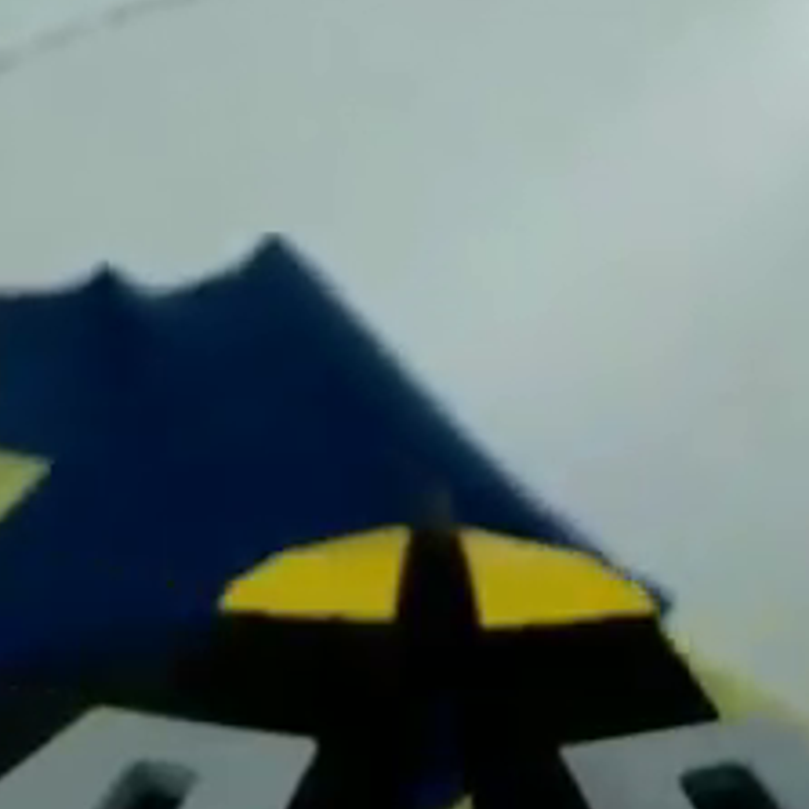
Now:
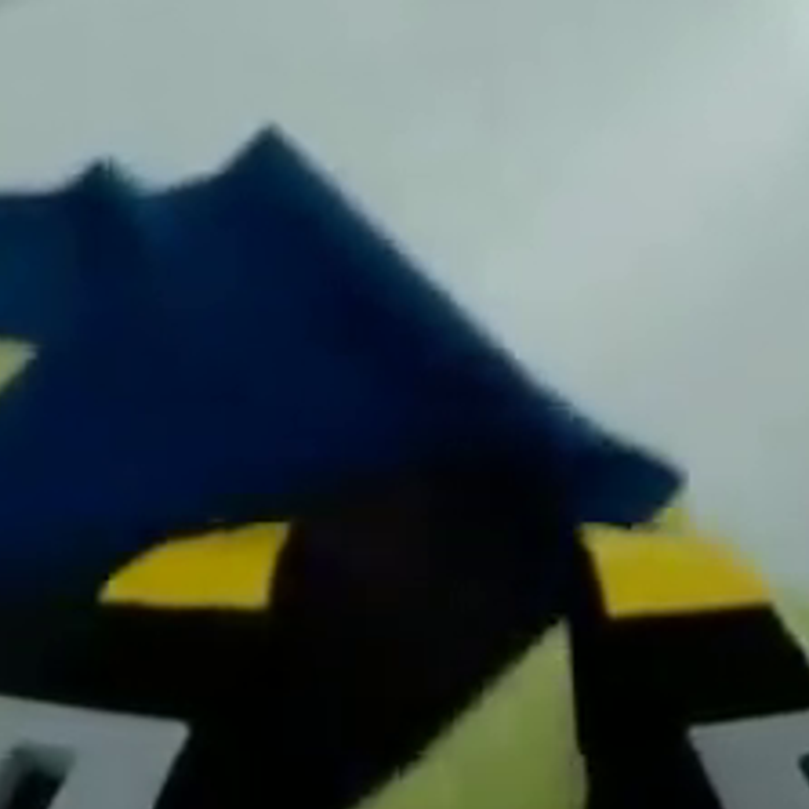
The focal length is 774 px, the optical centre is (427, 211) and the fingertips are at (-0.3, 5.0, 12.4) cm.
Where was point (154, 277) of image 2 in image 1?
[159, 380]
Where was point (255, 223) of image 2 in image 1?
[258, 328]
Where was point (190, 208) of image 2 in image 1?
[194, 310]
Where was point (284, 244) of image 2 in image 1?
[286, 351]
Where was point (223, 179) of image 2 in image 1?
[228, 284]
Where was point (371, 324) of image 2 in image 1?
[370, 442]
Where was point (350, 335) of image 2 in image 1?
[348, 452]
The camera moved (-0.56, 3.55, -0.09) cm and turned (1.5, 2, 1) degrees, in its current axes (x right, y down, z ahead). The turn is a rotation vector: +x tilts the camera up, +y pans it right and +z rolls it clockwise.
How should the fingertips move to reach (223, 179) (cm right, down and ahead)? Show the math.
Match in image 1: (228, 284)
Lens distortion: small
Without the rotation = (228, 284) rotated by (-1.5, -2, -1) degrees = (200, 309)
Parallax in y = 309 − 179 = 130 px
Pixels from centre = 309 − 211 = 98 px
Depth = (focal length × move down − pixels from centre × move ahead) ÷ parallax = (774 × 3.55 − 98 × (-0.09)) ÷ 130 = (2747.7 − (-8.82)) ÷ 130 = 2756.52 ÷ 130 = 21.2 cm
Right of the camera ≈ -5.8 cm
Down from the camera ≈ -0.9 cm
Offset = (right, down, depth) − fingertips = (-5.8, -0.9, 21.2) − (-0.3, 5.0, 12.4) = (-5.5, -5.9, 8.8) cm
Between the fingers? no
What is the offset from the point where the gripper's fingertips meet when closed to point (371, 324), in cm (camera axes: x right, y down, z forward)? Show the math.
Match in image 1: (370, 442)
Lens distortion: small
Without the rotation = (370, 442) rotated by (-1.5, -2, -1) degrees = (346, 466)
Parallax in y = 466 − 324 = 142 px
Pixels from centre = 466 − 211 = 255 px
Depth = (focal length × move down − pixels from centre × move ahead) ÷ parallax = (774 × 3.55 − 255 × (-0.09)) ÷ 142 = (2747.7 − (-22.95)) ÷ 142 = 2770.65 ÷ 142 = 19.5 cm
Right of the camera = (x − centre x) × depth ÷ focal length = (371 − 427) × 19.5 ÷ 774 = -1.4 cm
Down from the camera = (y − centre y) × depth ÷ focal length = (324 − 211) × 19.5 ÷ 774 = 2.8 cm
Offset = (right, down, depth) − fingertips = (-1.4, 2.8, 19.5) − (-0.3, 5.0, 12.4) = (-1.1, -2.2, 7.1) cm
Between the fingers? no
